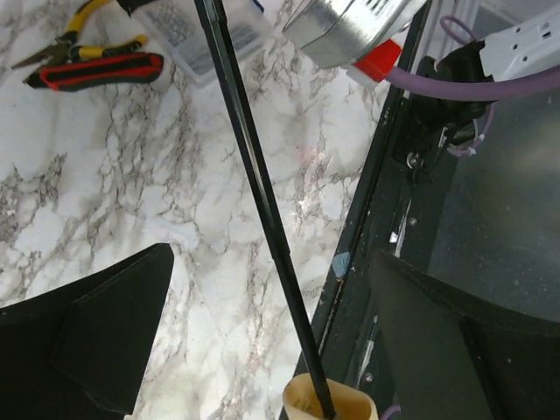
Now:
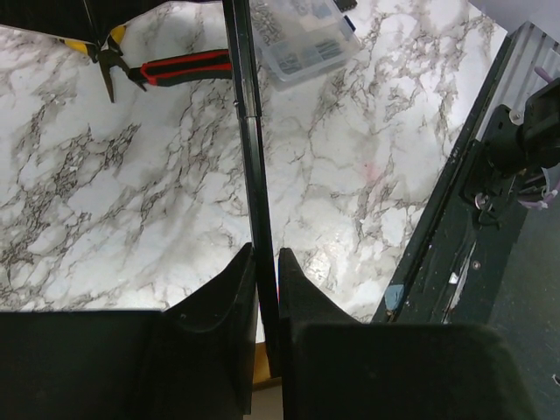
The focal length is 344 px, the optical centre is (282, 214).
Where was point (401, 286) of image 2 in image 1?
[347, 253]
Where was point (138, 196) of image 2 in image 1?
[82, 225]
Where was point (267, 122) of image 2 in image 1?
[193, 123]
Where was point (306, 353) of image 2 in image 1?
on the gripper
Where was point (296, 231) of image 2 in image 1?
[239, 225]
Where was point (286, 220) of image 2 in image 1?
[228, 217]
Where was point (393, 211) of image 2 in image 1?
[329, 186]
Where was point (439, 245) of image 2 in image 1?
[377, 209]
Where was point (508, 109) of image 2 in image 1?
[433, 60]
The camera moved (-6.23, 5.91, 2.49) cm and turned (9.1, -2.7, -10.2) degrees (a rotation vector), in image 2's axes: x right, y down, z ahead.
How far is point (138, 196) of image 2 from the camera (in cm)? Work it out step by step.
In image 1: (82, 225)
Lens distortion: small
Without the rotation = (82, 225) rotated by (-9.1, 2.7, 10.2) degrees = (98, 245)
Disparity in y = 245 − 196 = 49 px
Pixels from centre = 245 − 214 = 31 px
Depth = (focal length × move down − pixels from centre × move ahead) / disparity = (344 × 5.91 − 31 × 2.49) / 49 = (2033.04 − 77.19) / 49 = 1955.85 / 49 = 39.9 cm
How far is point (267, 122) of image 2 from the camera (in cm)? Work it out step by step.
In image 1: (193, 123)
Lens distortion: small
Without the rotation = (193, 123) rotated by (-9.1, 2.7, 10.2) degrees = (225, 168)
Disparity in y = 168 − 122 = 46 px
Pixels from centre = 168 − 214 = -46 px
Depth = (focal length × move down − pixels from centre × move ahead) / disparity = (344 × 5.91 − (-46) × 2.49) / 46 = (2033.04 − (-114.54)) / 46 = 2147.58 / 46 = 46.7 cm
